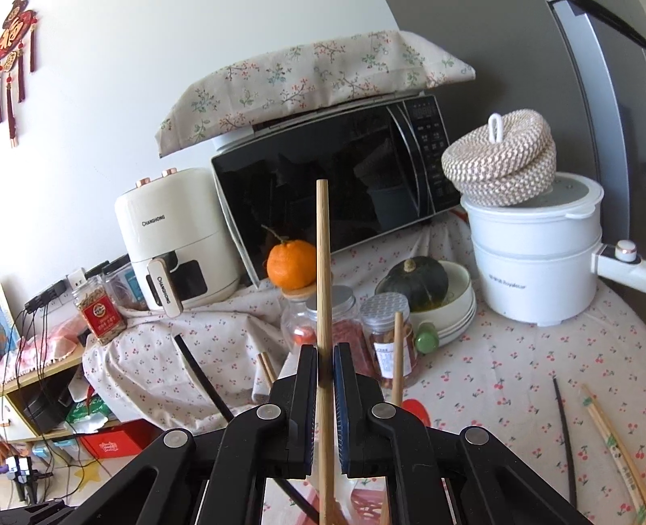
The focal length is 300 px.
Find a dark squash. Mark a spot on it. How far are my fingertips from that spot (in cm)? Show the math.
Where the fingertips would meet: pixel (327, 354), depth ≈ 12.9 cm
Dark squash: pixel (420, 278), depth ≈ 41.3 cm
Ahead = object depth - fingertip depth = 41.3 - 12.9 = 28.4 cm
Right of the fingertips ≈ 13.6 cm
Down from the fingertips ≈ -2.7 cm
Straight-line distance = √(ahead² + right² + down²) = √(28.4² + 13.6² + (-2.7)²) = 31.6 cm
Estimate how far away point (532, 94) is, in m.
0.416
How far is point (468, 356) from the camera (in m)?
0.372
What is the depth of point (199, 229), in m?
0.569
